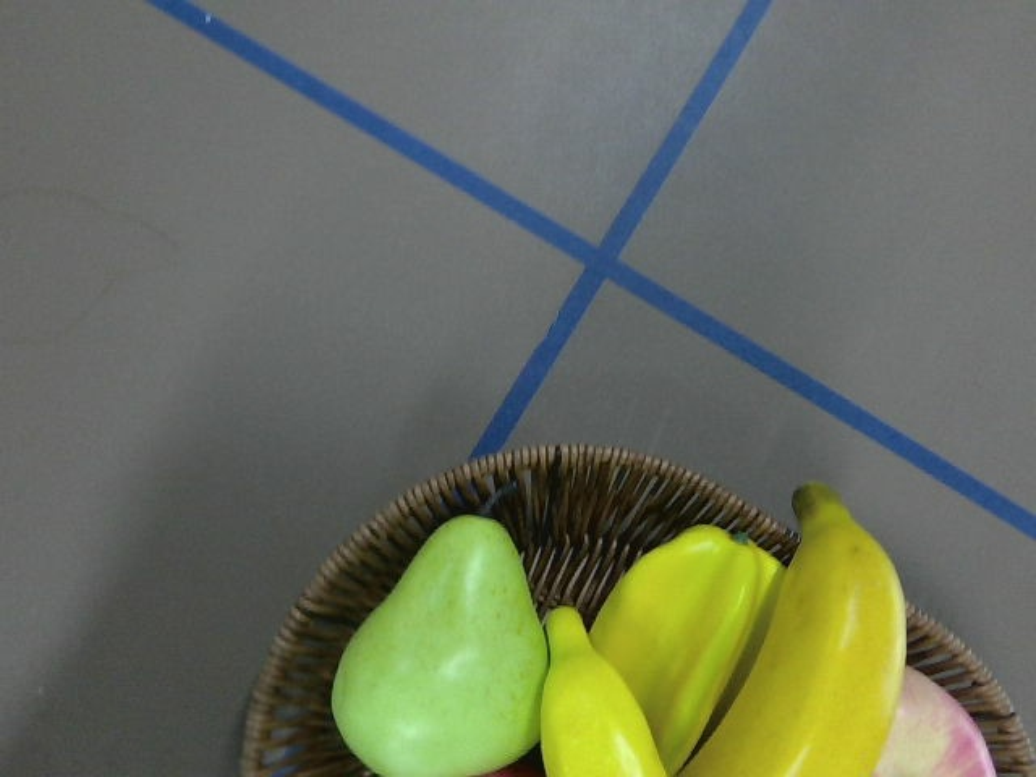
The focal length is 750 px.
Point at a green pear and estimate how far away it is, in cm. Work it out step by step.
Pixel: (445, 651)
Endpoints: (347, 645), (546, 645)
Span in the image = 546 - 347 = 199 px
Real span ≈ 6.7 cm
Depth = focal length * real span / span in the image = 750 * 6.7 / 199 = 25.3 cm
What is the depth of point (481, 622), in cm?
24.8
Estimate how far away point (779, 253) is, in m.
0.34
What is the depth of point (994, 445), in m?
0.35
